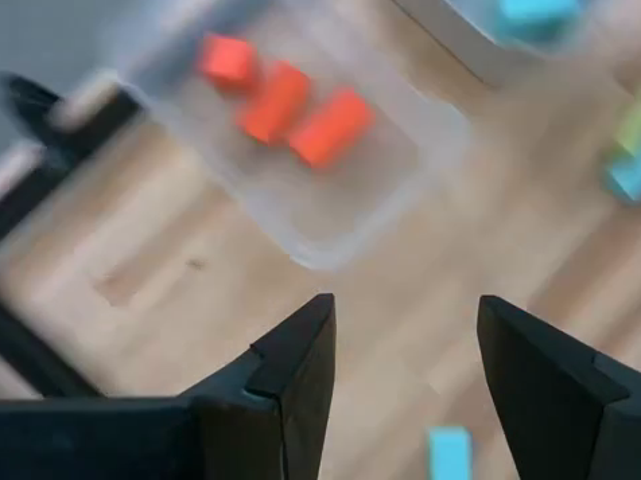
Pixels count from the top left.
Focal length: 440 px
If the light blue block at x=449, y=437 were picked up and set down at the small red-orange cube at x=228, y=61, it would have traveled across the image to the left.
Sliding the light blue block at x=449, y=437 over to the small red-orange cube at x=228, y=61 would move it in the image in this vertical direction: up.
